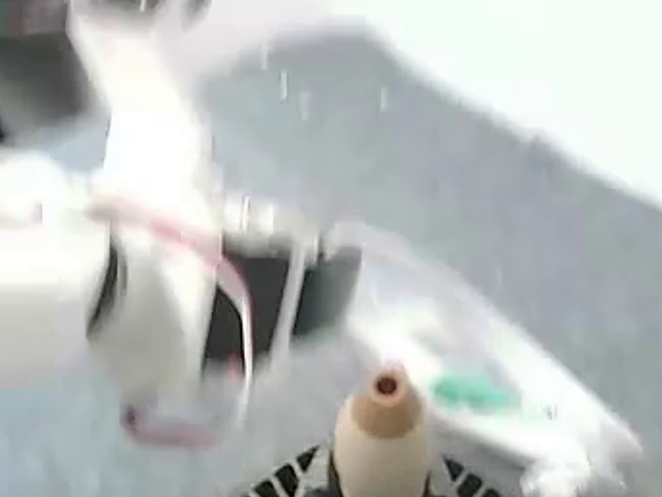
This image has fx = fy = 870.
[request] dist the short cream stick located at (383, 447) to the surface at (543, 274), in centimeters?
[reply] 45.4 centimeters
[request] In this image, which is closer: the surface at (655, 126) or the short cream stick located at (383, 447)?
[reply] the short cream stick located at (383, 447)
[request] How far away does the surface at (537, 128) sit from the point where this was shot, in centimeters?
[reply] 69.1 centimeters
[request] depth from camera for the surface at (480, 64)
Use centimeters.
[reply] 73.7 centimeters
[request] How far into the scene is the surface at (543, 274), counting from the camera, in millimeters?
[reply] 545 millimeters
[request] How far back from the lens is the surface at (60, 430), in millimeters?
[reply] 500 millimeters
